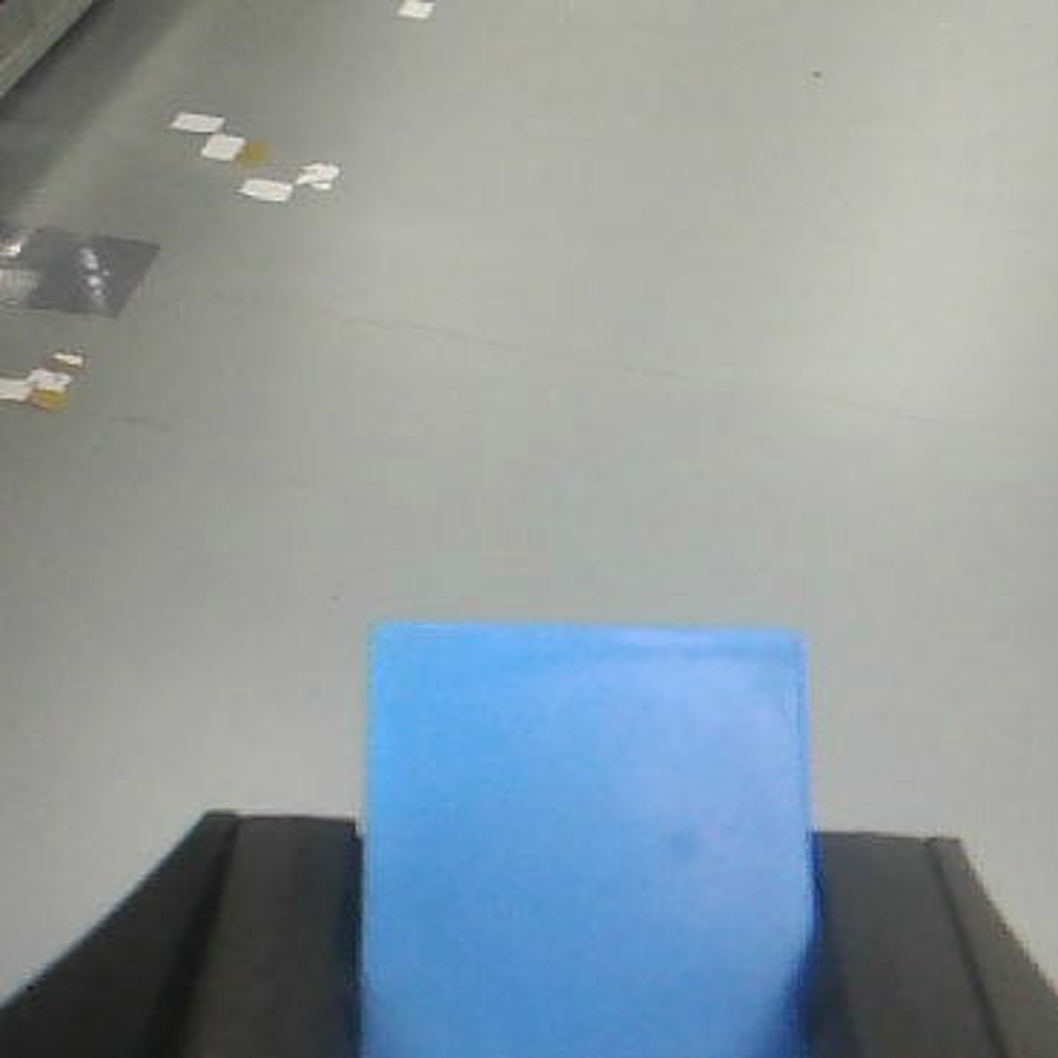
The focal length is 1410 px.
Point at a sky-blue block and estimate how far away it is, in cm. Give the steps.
Position in the image: (589, 881)
Edge pixels: (368, 852), (809, 852)
Size in the image = 809 - 368 = 441 px
True size ≈ 3.8 cm
Distance from the camera = focal length * true size / size in the image = 1410 * 3.8 / 441 = 12.1 cm
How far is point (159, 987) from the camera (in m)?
0.102
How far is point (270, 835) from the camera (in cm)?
12.7
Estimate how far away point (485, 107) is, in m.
2.229
